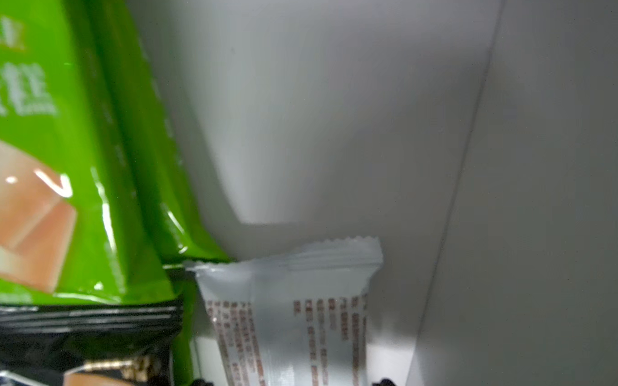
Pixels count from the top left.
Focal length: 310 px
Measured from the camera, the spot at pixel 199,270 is 83 mm away.
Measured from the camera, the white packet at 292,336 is 84 mm away.
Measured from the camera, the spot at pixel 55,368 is 73 mm away.
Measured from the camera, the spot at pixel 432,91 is 79 mm away.
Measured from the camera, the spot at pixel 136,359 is 75 mm away.
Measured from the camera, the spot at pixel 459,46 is 76 mm away.
